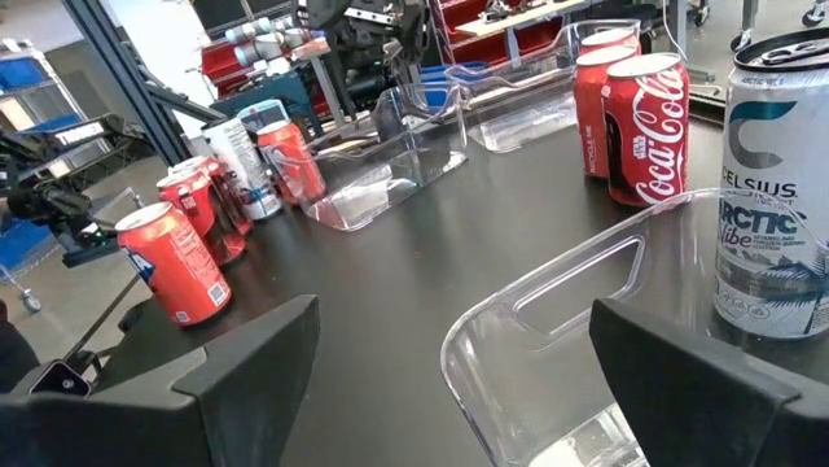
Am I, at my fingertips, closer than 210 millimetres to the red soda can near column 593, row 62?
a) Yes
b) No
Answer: b
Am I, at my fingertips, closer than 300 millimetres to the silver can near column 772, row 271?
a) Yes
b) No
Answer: a
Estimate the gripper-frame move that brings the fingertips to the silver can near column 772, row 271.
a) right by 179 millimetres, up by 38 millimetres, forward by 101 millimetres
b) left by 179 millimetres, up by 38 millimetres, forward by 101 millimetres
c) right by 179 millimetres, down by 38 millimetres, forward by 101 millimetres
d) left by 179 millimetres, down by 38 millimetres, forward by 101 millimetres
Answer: c
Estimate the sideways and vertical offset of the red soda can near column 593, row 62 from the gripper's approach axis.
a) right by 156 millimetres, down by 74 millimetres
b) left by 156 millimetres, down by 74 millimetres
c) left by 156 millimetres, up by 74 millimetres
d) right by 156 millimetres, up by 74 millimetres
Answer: d
